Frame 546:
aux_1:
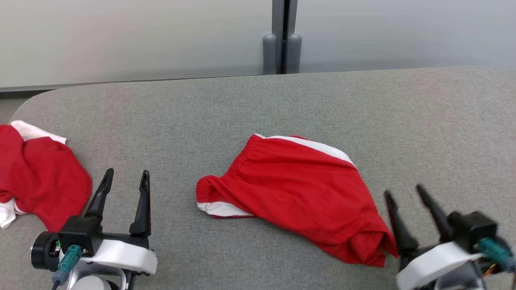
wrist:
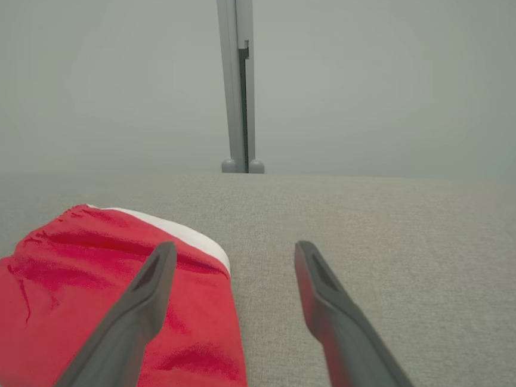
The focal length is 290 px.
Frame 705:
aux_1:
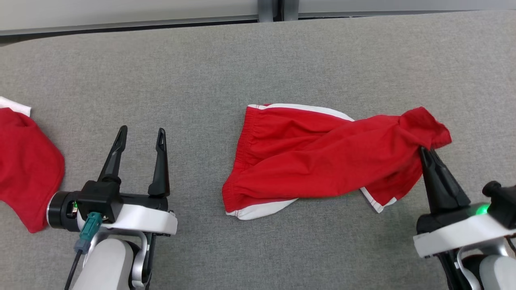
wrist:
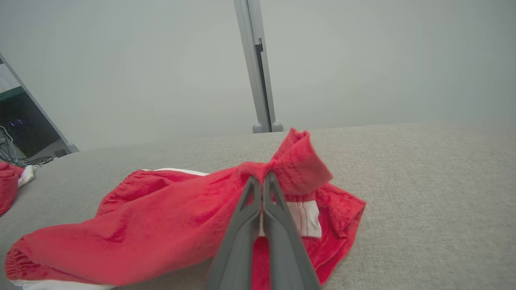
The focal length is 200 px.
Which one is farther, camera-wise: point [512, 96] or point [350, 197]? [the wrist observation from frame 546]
Point [512, 96].
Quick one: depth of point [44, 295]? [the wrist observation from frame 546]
Roughly 188 millimeters.
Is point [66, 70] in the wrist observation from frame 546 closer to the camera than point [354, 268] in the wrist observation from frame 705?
Nope.
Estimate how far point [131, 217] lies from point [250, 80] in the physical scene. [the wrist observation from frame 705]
Roughly 571 millimeters.
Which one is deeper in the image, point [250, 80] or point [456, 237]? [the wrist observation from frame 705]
Point [250, 80].
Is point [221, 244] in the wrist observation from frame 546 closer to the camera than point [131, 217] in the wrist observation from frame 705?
Nope.
